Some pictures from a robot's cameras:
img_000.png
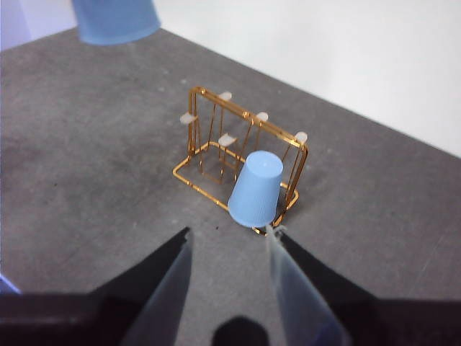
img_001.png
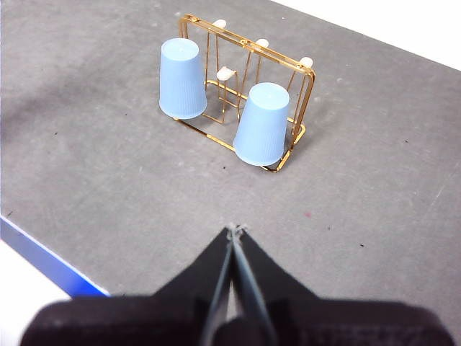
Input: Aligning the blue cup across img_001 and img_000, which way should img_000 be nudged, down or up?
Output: Up
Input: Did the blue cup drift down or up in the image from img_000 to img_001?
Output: Up
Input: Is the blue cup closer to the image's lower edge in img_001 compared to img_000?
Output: No
